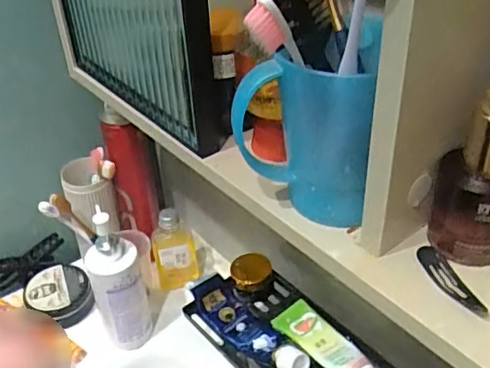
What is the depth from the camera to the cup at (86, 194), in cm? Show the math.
Edge pixels: (79, 157), (94, 231)
True size parallel to the image plane: about 9.7 cm
Size in the image = sqrt((94 - 79)^2 + (231 - 157)^2) = 76 px
Focal length: about 560 px
Distance from the camera = focal length * true size / size in the image = 560 * 9.7 / 76 = 71.5 cm
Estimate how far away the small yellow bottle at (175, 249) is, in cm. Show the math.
Edge pixels: (164, 208), (181, 287)
True size parallel to the image plane: about 10.6 cm
Size in the image = sqrt((181 - 164)^2 + (287 - 208)^2) = 81 px
Distance from the camera = focal length * true size / size in the image = 560 * 10.6 / 81 = 73.3 cm
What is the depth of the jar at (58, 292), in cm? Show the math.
Edge pixels: (23, 295), (93, 296)
True size parallel to the image plane: about 9.1 cm
Size in the image = sqrt((93 - 23)^2 + (296 - 295)^2) = 70 px
Distance from the camera = focal length * true size / size in the image = 560 * 9.1 / 70 = 72.8 cm
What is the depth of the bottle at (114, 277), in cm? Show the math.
Edge pixels: (95, 206), (141, 346)
True size parallel to the image plane: about 16.8 cm
Size in the image = sqrt((141 - 95)^2 + (346 - 206)^2) = 147 px
Distance from the camera = focal length * true size / size in the image = 560 * 16.8 / 147 = 64.0 cm
